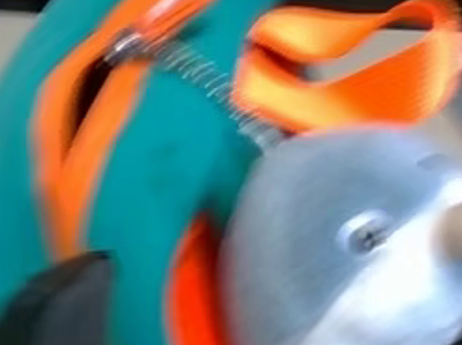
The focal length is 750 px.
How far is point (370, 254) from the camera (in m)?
0.170
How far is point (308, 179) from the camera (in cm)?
18.0
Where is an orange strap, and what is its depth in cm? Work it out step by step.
Position in the image: (406, 87)
Edges: (237, 74), (461, 55)
Span in the image = √((461 − 237)² + (74 − 55)²) = 225 px
Physical span ≈ 6.3 cm
Distance from the camera = focal length × physical span / span in the image = 750 × 6.3 / 225 = 21.0 cm
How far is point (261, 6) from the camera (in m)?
0.241
